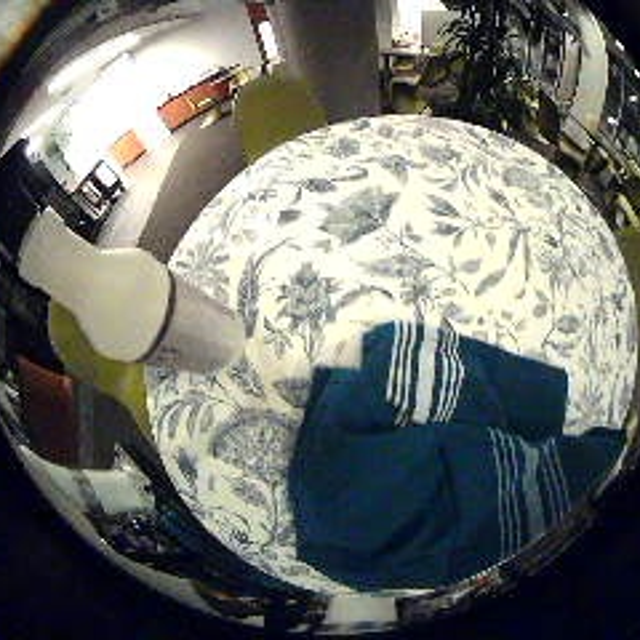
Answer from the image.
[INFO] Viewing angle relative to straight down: 17 deg
